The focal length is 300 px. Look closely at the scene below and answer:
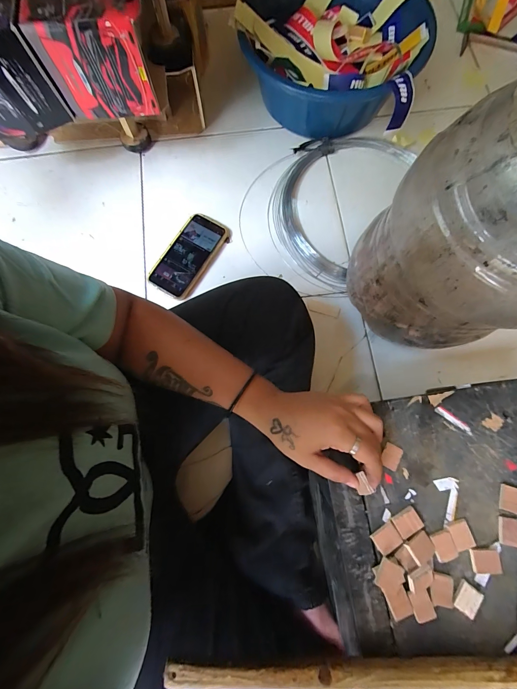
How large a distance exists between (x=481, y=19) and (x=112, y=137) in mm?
900

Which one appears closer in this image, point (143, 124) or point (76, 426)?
point (76, 426)

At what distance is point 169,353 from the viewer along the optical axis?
32.6 cm

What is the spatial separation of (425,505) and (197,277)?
47.3 centimetres

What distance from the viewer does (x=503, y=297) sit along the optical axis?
285 mm

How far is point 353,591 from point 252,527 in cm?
16.1

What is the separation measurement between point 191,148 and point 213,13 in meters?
0.381

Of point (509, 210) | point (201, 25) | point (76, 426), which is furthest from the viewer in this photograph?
point (201, 25)

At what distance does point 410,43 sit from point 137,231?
0.646 meters

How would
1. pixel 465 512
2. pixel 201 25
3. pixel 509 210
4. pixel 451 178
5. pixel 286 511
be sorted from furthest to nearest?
pixel 201 25, pixel 286 511, pixel 465 512, pixel 451 178, pixel 509 210

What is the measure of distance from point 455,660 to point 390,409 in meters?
0.215

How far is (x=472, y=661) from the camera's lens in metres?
0.287

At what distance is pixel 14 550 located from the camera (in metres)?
0.163

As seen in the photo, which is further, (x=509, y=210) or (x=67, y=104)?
(x=67, y=104)

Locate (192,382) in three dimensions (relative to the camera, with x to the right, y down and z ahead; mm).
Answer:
(-71, 39, 326)

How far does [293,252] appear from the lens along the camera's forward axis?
587 millimetres

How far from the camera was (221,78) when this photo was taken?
2.159 ft

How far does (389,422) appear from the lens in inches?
13.19

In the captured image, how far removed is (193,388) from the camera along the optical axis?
1.078ft

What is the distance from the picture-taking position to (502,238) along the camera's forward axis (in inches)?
10.04

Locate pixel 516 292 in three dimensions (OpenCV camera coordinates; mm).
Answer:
(233, -49, 276)

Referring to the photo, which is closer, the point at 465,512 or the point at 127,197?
the point at 465,512

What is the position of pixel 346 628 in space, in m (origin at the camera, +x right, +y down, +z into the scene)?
(0.104, 0.338, 0.388)
